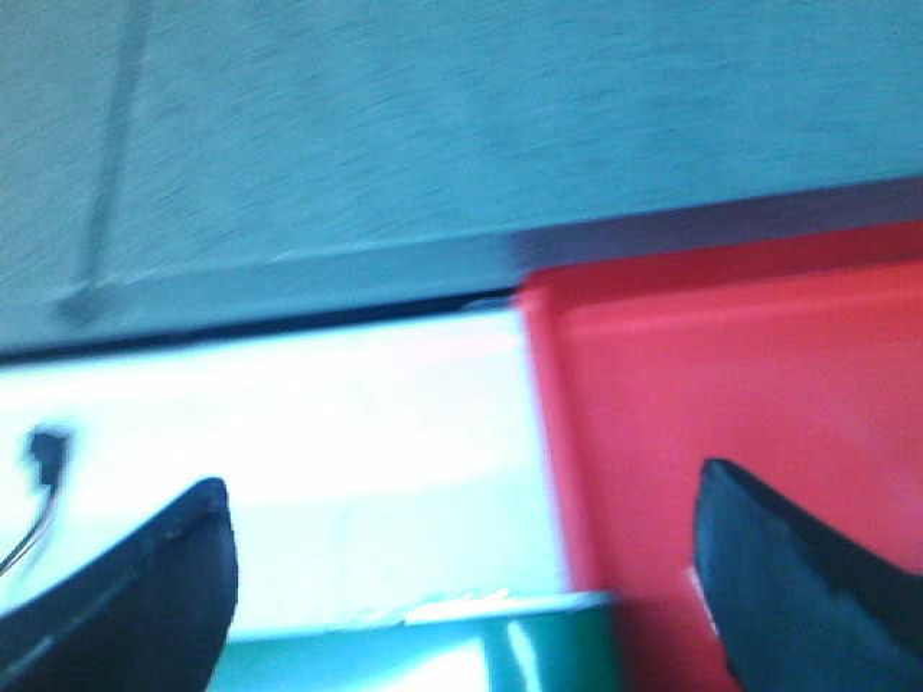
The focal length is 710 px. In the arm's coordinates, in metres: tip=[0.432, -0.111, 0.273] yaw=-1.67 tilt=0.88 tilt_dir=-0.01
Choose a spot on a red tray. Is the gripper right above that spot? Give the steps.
Red tray: pixel (770, 356)
Where the gripper would land: (528, 647)
Offset right in the image ≈ 0.134 m
Offset up in the image ≈ 0.143 m
Image right, in the arm's axes = (cos(yaw), sin(yaw)) = (cos(-1.67), sin(-1.67)) = (-0.099, -0.995)
Image up, in the arm's axes = (-sin(yaw), cos(yaw)) = (0.995, -0.099)
Move = offset right × image right + offset up × image up = 0.134 × (-0.099, -0.995) + 0.143 × (0.995, -0.099) = (0.129, -0.147) m
New position = tip + move = (0.432, -0.111) + (0.129, -0.147) = (0.561, -0.258) m
Length of the move = √(0.129² + (-0.147)²) = 0.196 m
Lined up (within 0.02 m)? 0.196 ≥ 0.02, so no
